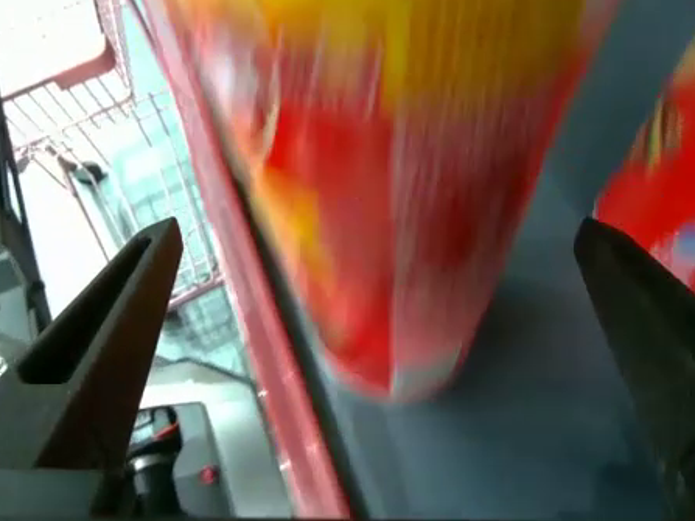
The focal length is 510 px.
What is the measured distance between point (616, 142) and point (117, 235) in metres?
1.259

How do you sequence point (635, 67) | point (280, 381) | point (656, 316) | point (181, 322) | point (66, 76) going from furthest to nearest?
point (181, 322) > point (66, 76) > point (635, 67) > point (280, 381) > point (656, 316)

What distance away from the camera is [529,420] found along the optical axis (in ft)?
0.634

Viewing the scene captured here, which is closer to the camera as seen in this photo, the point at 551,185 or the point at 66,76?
the point at 551,185

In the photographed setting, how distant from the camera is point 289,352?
0.220 meters

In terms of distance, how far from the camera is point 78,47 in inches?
24.04

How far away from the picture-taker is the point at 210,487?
2.788ft

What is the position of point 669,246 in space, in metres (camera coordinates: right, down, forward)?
(0.122, -0.005, 0.196)

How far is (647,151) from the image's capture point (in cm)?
20.1

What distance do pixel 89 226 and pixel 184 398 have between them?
64.7cm

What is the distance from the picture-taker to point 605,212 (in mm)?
236

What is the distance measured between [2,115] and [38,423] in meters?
0.544

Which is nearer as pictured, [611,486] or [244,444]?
[611,486]

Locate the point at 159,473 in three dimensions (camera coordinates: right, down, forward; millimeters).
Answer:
(-321, 365, 872)

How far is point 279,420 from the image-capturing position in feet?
0.709

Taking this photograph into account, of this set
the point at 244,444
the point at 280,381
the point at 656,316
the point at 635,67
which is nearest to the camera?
the point at 656,316

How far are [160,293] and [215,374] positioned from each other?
0.851 metres

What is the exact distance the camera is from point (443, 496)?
18.4 centimetres

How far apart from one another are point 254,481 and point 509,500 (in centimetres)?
74.1

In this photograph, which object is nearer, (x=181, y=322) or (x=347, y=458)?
(x=347, y=458)

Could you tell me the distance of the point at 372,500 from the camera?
185mm

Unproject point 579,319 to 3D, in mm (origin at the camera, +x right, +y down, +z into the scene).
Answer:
(94, 24, 208)

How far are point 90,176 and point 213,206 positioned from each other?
1.271 metres
